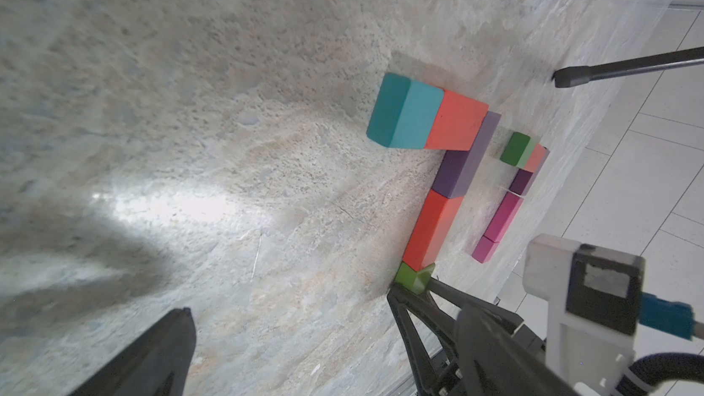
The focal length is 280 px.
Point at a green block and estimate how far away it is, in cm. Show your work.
Pixel: (413, 278)
Edges: (399, 267), (428, 280)
Size in pixels = sqrt((428 - 399)^2 + (280 - 267)^2) = 32 px
Actual size: about 2.6 cm
Distance from the camera = focal length * actual size / size in pixels = 280 * 2.6 / 32 = 22.8 cm
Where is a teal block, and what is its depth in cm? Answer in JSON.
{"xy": [406, 119], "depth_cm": 12.6}
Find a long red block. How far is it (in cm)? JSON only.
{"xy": [432, 230], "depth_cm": 20.5}
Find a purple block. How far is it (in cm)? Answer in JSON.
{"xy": [459, 167], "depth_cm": 18.9}
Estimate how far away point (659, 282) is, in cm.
57.3
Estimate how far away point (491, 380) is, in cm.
7.4
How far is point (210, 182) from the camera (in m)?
0.095
